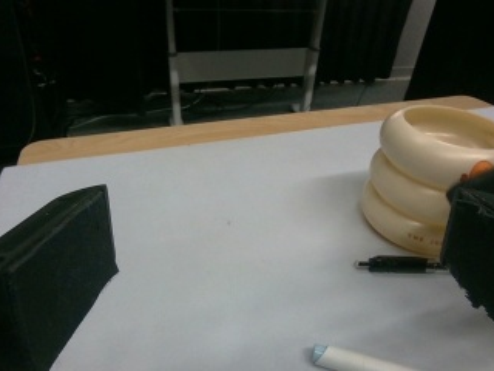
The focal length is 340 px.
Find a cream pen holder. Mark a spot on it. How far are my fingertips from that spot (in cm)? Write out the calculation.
Where the fingertips would meet: pixel (274, 208), depth ≈ 11.4 cm
Cream pen holder: pixel (443, 142), depth ≈ 23.2 cm
Forward = object depth - fingertip depth = 23.2 - 11.4 = 11.8 cm
Right of the fingertips ≈ 12.8 cm
Down from the fingertips ≈ -3.7 cm
Distance = sqrt(forward^2 + right^2 + down^2) = sqrt(11.8^2 + 12.8^2 + (-3.7)^2) = 17.8 cm
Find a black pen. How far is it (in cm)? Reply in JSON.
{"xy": [383, 263], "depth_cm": 26.0}
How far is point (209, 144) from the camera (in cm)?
41.5
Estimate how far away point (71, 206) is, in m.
0.08
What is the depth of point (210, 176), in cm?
35.7
